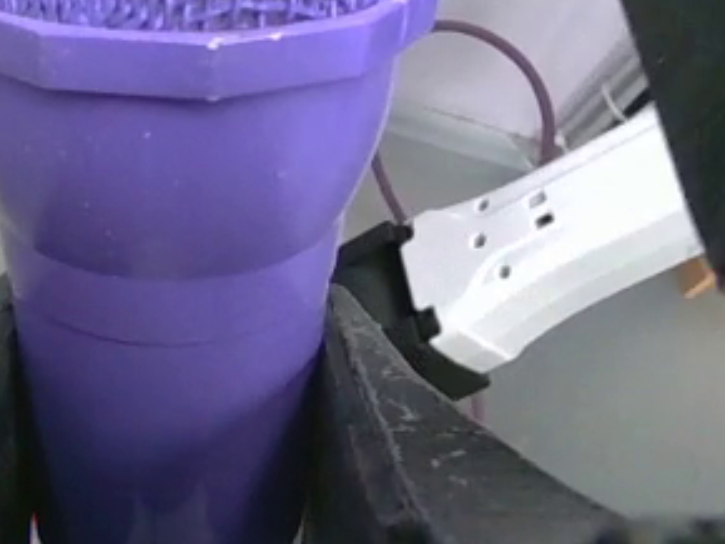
Prompt: Tell me the distance from the viewpoint to the surface at x=623, y=154. Report lengths in centimeters.
Response: around 45.3 cm

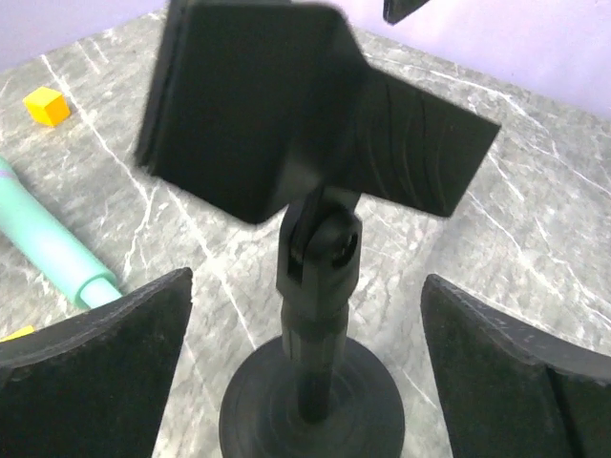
Prompt: Tell me the distance from the viewpoint to the surface at x=3, y=110. Report lengths in centimeters.
Response: around 44.9 cm

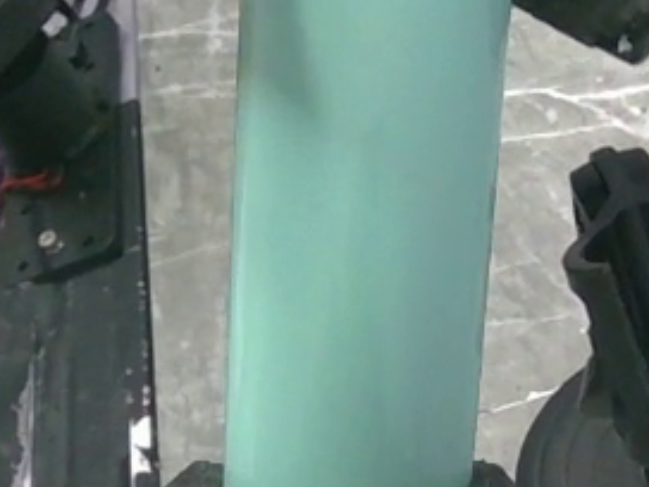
Prompt: Tell me the distance from the viewpoint to the surface at x=397, y=383. Report lengths in centimeters.
Response: around 12.0 cm

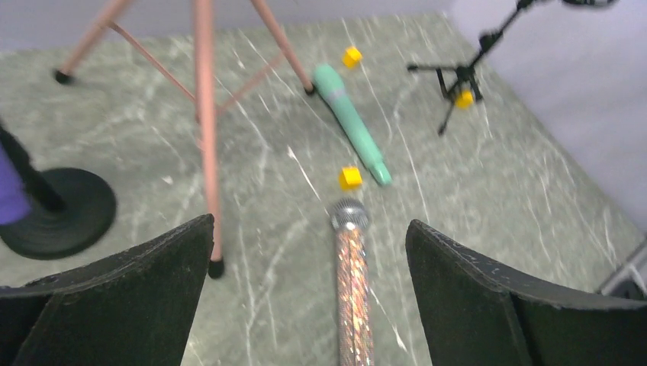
Prompt: Tell me the distance from the viewpoint to the surface at x=519, y=303. Report lengths in centimeters.
Response: around 6.3 cm

